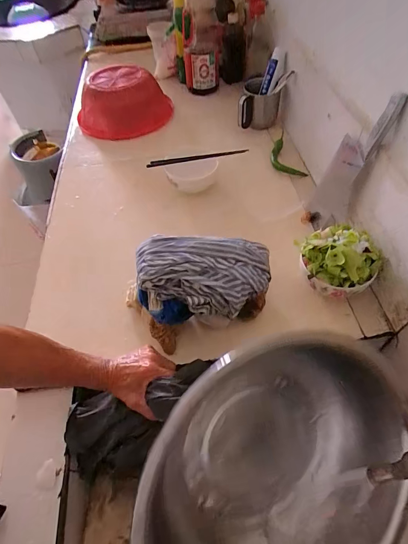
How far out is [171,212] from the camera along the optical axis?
0.795 meters

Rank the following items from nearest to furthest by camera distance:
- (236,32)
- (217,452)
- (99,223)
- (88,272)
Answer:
(217,452) < (99,223) < (88,272) < (236,32)

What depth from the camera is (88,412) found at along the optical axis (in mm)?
494

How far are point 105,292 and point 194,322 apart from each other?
47.1 centimetres

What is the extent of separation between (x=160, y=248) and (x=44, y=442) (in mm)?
349

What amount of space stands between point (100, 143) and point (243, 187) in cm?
51.6

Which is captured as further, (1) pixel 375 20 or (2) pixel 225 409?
(1) pixel 375 20

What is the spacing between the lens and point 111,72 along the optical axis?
0.977m

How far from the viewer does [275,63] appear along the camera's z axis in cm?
85.4

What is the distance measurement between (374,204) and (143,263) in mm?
423

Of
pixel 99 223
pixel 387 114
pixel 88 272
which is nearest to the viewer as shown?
pixel 387 114

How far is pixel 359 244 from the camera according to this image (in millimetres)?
506

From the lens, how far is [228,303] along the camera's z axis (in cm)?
48.5

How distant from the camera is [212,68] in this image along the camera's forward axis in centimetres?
103.1

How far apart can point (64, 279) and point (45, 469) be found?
56.1 cm

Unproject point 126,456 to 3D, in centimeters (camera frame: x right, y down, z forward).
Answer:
(-11.5, 27.4, 47.1)

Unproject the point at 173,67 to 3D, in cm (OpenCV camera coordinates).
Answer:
(-11.3, -74.7, 115.9)

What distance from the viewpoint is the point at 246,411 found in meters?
0.430

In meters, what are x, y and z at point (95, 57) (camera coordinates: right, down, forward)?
(-0.526, -1.036, 1.538)

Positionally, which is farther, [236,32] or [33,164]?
[236,32]

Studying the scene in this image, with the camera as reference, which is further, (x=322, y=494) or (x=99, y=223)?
(x=99, y=223)

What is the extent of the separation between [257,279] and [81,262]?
58.6cm

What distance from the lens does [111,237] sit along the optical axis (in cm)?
84.2
